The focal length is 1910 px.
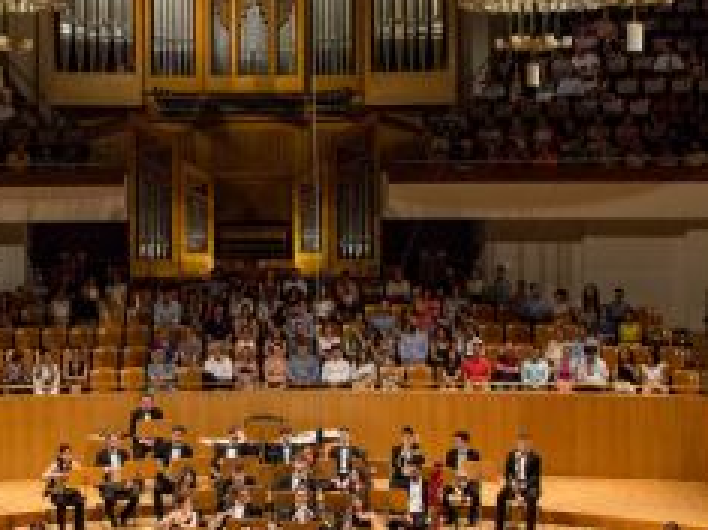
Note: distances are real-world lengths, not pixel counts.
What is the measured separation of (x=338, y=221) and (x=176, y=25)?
3.07 metres

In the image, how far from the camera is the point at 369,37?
856 inches

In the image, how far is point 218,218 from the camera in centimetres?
2212

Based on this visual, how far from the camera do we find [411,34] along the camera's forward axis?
2183 cm

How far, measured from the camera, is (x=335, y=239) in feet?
68.8

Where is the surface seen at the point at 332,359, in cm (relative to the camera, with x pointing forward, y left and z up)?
(1758, 20, -87)

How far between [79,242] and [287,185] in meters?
2.55

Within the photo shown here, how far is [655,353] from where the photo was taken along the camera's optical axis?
59.4 ft

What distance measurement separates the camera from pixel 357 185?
68.8 feet

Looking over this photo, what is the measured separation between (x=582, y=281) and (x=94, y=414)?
6702 mm

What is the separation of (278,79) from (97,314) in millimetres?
4255

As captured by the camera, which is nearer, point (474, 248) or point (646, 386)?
point (646, 386)

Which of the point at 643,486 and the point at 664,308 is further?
the point at 664,308

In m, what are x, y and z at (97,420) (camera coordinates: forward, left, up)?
(17.33, 2.34, -1.42)

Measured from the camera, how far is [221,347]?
17.7m

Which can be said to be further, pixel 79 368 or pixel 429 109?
pixel 429 109

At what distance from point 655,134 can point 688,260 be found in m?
1.55

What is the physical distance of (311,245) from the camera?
21.0 meters

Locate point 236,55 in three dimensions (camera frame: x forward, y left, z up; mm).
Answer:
(21832, 1351, 2405)

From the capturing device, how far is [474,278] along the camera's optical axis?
68.1 feet

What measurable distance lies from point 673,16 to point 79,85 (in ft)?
23.2
